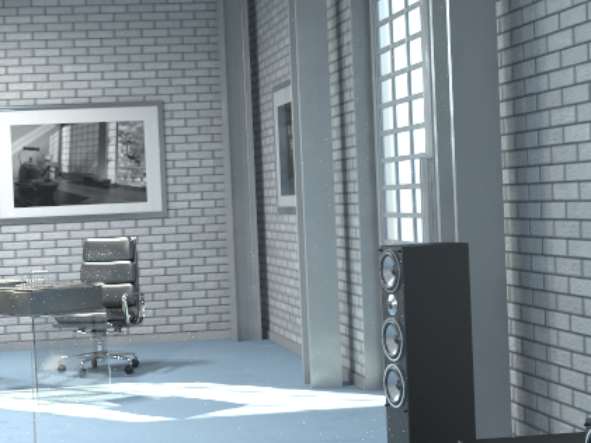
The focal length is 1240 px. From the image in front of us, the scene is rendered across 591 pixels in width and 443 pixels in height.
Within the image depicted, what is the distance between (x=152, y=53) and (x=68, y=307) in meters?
3.61

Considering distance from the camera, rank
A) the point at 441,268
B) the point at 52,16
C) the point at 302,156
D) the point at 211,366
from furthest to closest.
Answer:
the point at 52,16, the point at 211,366, the point at 302,156, the point at 441,268

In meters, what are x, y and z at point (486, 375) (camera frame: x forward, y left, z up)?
(5.19, -0.78, -0.63)

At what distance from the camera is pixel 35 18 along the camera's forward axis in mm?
10565

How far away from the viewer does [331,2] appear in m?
8.18

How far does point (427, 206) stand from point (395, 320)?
8.75 feet

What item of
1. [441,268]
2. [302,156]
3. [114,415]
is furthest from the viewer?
[302,156]

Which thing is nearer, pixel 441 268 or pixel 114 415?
pixel 441 268

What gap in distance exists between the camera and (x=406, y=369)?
4.02 metres

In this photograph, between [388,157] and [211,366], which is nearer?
[388,157]

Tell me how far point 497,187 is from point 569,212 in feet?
1.41

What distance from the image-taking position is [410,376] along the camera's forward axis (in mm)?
4023

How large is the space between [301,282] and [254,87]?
10.7ft

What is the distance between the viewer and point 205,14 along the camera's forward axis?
35.7 ft

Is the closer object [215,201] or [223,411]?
[223,411]

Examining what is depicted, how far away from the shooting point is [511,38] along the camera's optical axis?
5.30 meters

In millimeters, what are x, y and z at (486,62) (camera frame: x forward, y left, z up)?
(5175, -773, 650)

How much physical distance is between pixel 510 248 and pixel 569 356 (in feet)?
2.23

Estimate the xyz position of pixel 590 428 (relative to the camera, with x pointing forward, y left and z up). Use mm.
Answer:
(3038, -698, -494)

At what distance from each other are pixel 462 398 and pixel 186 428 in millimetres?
2854

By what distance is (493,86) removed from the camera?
17.0 ft

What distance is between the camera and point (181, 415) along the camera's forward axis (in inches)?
278

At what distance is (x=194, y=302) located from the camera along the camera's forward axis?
10886 millimetres
